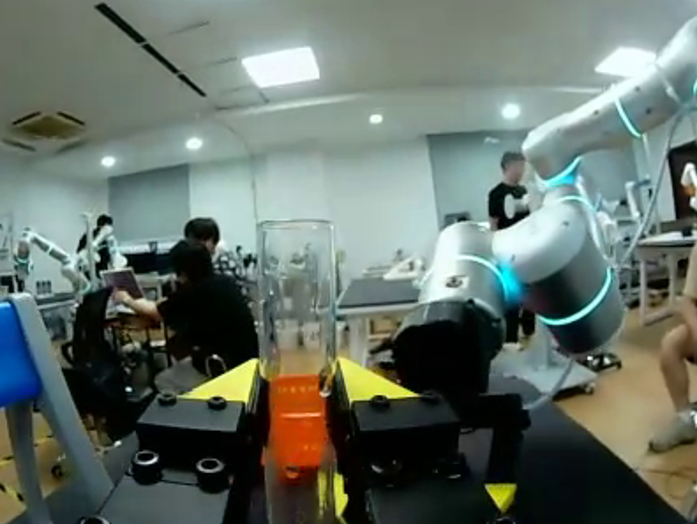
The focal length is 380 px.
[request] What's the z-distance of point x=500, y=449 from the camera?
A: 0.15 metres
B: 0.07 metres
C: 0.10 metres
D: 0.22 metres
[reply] D: 0.22 metres
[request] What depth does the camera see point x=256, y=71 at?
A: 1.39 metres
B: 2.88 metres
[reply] B: 2.88 metres
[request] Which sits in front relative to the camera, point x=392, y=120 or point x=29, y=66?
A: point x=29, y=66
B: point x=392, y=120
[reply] A: point x=29, y=66
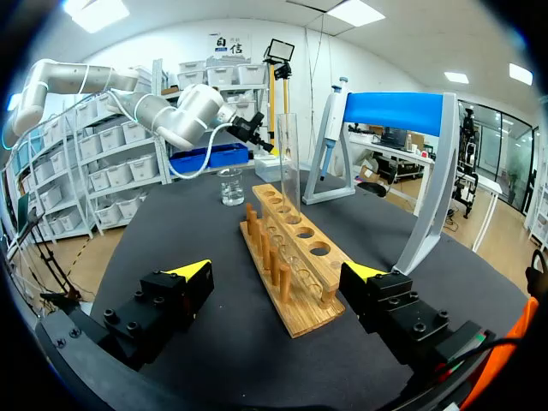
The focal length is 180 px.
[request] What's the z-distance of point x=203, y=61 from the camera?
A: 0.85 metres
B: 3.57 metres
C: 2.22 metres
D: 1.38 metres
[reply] D: 1.38 metres
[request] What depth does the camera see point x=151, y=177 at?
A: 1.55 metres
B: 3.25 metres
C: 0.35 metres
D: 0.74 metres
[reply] A: 1.55 metres
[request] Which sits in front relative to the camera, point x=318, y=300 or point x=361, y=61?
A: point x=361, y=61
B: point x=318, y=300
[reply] B: point x=318, y=300
